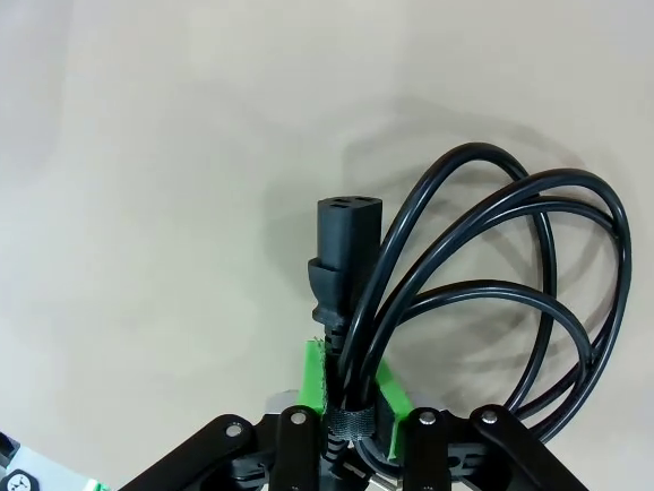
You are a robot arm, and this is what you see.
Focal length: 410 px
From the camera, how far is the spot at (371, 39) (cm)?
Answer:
13.0 cm.
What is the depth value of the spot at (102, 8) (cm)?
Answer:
13.4 cm.
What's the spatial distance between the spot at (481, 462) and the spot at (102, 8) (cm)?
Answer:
21.1 cm.
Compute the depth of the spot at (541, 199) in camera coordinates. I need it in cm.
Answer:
13.0 cm.
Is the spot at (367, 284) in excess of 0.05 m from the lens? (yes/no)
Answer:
Yes.
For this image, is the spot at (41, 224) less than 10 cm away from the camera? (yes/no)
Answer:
No.
